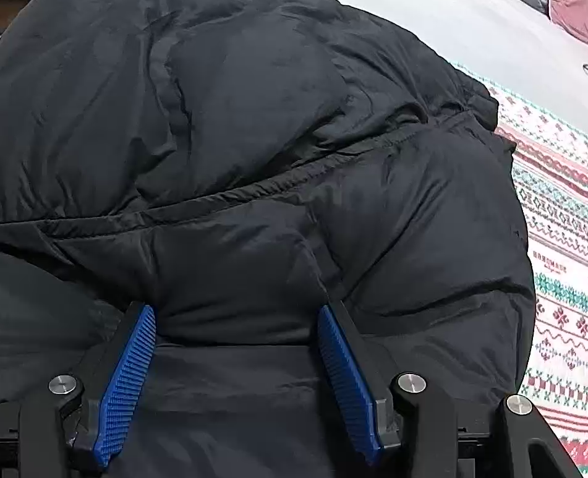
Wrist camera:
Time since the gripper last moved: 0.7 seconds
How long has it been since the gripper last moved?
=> It has been 0.7 seconds since the gripper last moved.
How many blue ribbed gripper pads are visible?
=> Two pads
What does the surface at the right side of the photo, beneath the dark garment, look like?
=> White with red and green patterned rows
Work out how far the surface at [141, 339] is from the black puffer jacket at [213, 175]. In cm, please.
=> 5.3 centimeters
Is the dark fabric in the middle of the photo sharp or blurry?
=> Sharp
